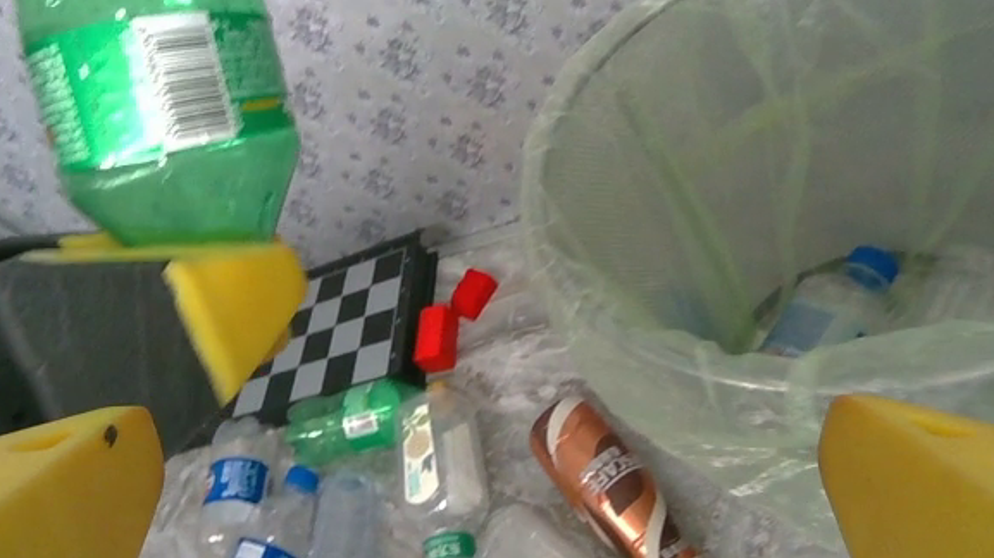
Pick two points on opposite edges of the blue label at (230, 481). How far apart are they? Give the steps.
Physical size ≈ 5.2 cm
Edges: (209, 481), (266, 481)
Apparent size = 266 − 209 = 57 px
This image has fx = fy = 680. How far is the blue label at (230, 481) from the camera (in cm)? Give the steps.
Depth = focal length × physical size / apparent size = 680 × 5.2 / 57 = 62.0 cm
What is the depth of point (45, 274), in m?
0.140
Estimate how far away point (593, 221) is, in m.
0.354
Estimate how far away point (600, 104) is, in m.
0.373
